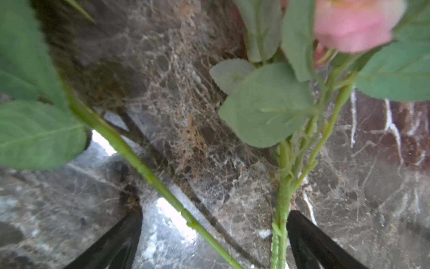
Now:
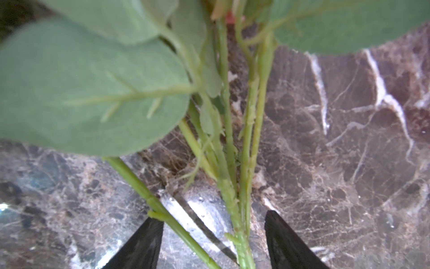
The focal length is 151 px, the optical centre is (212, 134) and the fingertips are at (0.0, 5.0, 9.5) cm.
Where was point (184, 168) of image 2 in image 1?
[255, 164]
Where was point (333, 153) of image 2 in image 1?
[354, 163]
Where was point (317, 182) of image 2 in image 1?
[340, 184]
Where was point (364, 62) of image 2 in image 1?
[382, 99]
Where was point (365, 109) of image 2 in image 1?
[378, 132]
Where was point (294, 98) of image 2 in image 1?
[337, 118]
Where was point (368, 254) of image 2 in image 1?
[364, 247]
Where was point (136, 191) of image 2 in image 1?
[217, 179]
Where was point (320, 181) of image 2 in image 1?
[343, 184]
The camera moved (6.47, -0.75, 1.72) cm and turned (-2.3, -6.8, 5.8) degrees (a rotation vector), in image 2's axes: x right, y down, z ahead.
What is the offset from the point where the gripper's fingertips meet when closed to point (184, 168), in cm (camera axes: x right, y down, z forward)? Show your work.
Same point in image 1: (255, 164)
Lens distortion: small
Corrected for the turn = (255, 164) rotated by (2.3, 6.8, -5.8) degrees = (277, 153)
Disparity in x = 277 - 184 = 93 px
Pixels from centre = 277 - 212 = 65 px
Depth = (focal length × move right - pixels from centre × move ahead) / disparity = (151 × 6.47 - 65 × 1.72) / 93 = (976.97 - 111.8) / 93 = 865.17 / 93 = 9.3 cm
Right of the camera = (x - centre x) × depth / focal length = (184 - 212) × 9.3 / 151 = -1.7 cm
Down from the camera = (y - centre y) × depth / focal length = (168 - 134) × 9.3 / 151 = 2.1 cm
From the fingertips = (right, down, depth) - fingertips = (-1.7, 2.1, 9.3) - (0.0, 5.0, 9.5) = (-1.7, -2.9, -0.2) cm
Between the fingers? no
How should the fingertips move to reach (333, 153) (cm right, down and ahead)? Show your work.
Same point in image 1: (354, 163)
Lens distortion: small
Corrected for the turn = (354, 163) rotated by (2.3, 6.8, -5.8) degrees = (394, 143)
Disparity in x = 394 - 333 = 61 px
Pixels from centre = 394 - 212 = 182 px
Depth = (focal length × move right - pixels from centre × move ahead) / disparity = (151 × 6.47 - 182 × 1.72) / 61 = (976.97 - 313.04) / 61 = 663.93 / 61 = 10.9 cm
Right of the camera = (x - centre x) × depth / focal length = (333 - 212) × 10.9 / 151 = 8.7 cm
Down from the camera = (y - centre y) × depth / focal length = (153 - 134) × 10.9 / 151 = 1.4 cm
From the fingertips = (right, down, depth) - fingertips = (8.7, 1.4, 10.9) - (0.0, 5.0, 9.5) = (8.7, -3.6, 1.4) cm
Between the fingers? no
